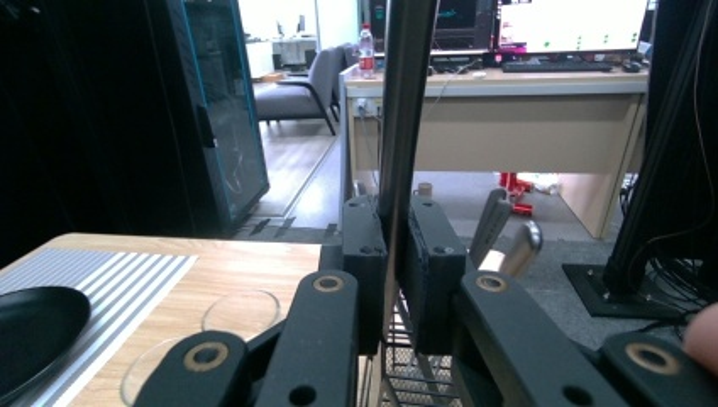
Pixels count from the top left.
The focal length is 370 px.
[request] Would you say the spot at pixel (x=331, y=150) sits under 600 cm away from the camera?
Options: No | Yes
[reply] Yes
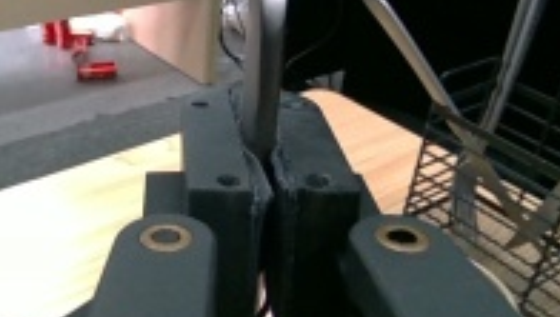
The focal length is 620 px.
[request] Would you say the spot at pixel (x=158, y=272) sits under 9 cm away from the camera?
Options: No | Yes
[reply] Yes
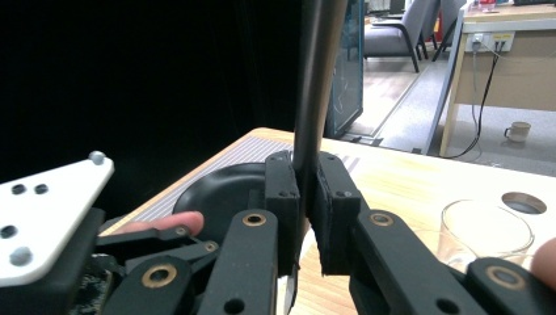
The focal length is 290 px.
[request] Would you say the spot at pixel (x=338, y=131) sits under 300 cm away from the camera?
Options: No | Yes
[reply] Yes
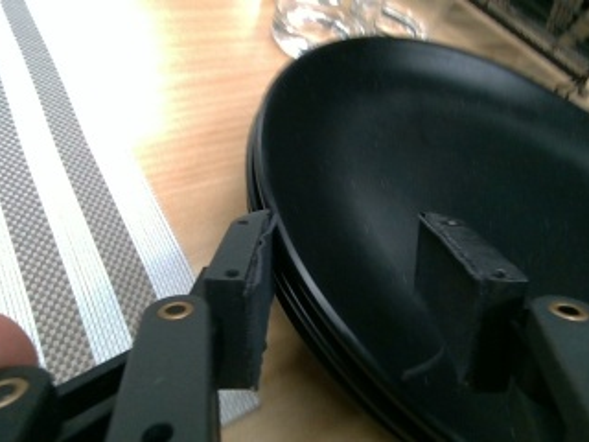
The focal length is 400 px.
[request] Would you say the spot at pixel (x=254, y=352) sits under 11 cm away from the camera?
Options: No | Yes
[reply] Yes
